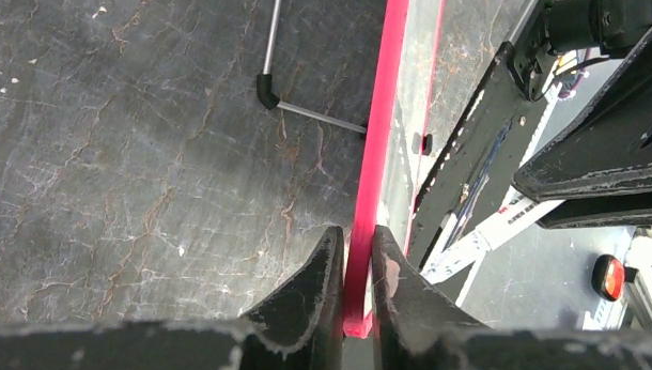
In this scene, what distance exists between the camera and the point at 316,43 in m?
0.360

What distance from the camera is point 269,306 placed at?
0.090 metres

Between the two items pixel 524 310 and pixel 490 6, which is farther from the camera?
pixel 524 310

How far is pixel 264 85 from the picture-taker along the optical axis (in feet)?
1.082

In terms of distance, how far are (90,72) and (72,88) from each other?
0.013m

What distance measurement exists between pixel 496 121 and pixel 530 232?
0.530 feet

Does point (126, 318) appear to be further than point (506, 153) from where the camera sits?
No

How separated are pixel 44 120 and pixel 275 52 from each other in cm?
15.2

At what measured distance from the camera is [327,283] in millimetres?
100

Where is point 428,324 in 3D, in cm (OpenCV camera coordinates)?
(1.8, 2.4, 7.9)

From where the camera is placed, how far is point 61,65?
0.262 meters

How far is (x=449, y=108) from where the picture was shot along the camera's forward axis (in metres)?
0.460

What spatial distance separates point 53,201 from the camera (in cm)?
26.5

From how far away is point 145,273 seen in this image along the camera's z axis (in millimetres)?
297

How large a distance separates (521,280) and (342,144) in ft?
1.089

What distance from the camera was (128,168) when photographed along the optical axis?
0.286 m

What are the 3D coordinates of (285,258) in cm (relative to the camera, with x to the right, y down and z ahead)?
(-3.0, 5.6, 35.8)

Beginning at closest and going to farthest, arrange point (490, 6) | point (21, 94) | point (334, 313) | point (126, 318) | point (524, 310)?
point (334, 313) → point (21, 94) → point (126, 318) → point (490, 6) → point (524, 310)

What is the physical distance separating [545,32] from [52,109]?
1.692 feet

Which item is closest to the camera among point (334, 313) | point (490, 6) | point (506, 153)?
point (334, 313)

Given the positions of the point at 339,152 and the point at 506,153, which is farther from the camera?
the point at 506,153

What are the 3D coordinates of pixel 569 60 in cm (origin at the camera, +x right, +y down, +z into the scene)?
(32.4, -16.6, 58.7)

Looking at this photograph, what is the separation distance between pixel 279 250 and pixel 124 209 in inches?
4.50
